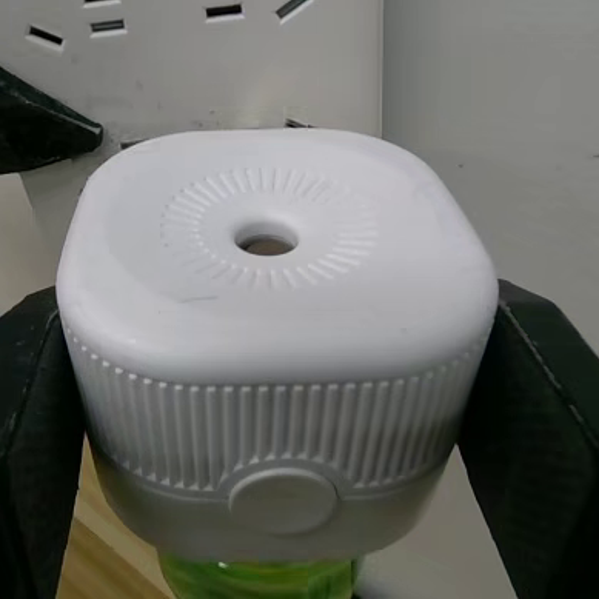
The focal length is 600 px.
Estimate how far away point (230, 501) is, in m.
0.072
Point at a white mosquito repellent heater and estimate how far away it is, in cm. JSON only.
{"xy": [279, 291], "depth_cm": 7.1}
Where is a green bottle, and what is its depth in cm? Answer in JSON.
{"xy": [313, 572], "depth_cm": 8.5}
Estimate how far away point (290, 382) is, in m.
0.064
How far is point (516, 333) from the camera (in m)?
0.075
